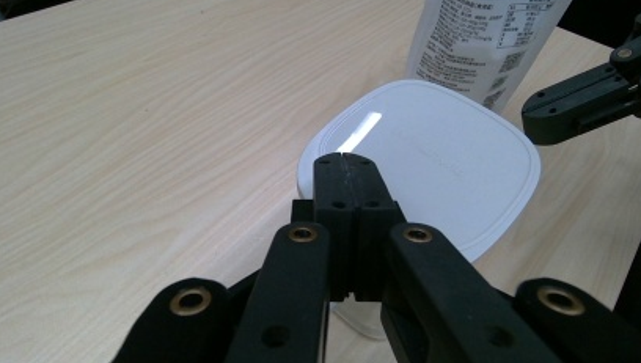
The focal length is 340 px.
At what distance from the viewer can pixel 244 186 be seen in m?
0.257

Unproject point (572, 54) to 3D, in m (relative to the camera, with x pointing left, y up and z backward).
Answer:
(-0.297, 0.150, -0.400)

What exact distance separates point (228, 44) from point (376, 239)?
1.143 feet

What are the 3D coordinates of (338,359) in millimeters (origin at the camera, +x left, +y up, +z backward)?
(-10, -99, -190)

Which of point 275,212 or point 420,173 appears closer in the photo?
point 420,173

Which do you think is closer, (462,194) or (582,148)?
(462,194)

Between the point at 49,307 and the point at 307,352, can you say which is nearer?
the point at 307,352

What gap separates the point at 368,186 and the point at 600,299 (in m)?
0.223

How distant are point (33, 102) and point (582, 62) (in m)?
0.567

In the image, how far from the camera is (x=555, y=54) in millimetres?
398

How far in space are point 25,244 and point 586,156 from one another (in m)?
0.439

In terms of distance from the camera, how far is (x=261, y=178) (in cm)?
26.2

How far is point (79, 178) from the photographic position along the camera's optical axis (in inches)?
9.97

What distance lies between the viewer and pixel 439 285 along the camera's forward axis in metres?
0.060

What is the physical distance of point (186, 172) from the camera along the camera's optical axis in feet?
0.861

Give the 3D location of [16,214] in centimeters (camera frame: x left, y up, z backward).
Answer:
(21.0, -2.3, -23.3)

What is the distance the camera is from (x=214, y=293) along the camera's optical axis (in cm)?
6.1

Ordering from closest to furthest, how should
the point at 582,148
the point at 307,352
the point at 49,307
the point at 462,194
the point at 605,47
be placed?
the point at 307,352 → the point at 462,194 → the point at 49,307 → the point at 582,148 → the point at 605,47

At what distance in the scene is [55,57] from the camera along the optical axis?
341mm

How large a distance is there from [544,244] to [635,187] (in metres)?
0.114

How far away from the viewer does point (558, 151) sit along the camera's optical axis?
0.300m

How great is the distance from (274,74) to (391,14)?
0.631 feet

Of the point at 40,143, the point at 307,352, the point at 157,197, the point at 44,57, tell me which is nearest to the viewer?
the point at 307,352
